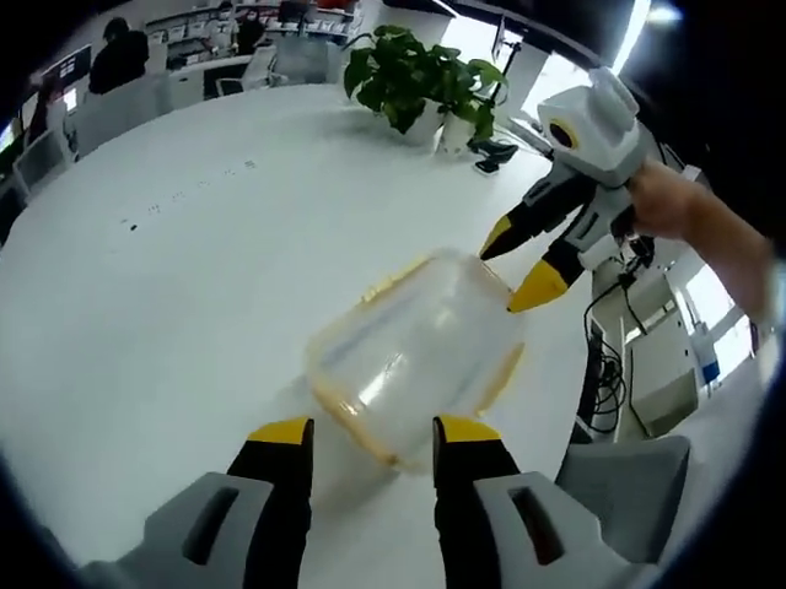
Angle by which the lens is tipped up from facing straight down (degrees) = 39 degrees
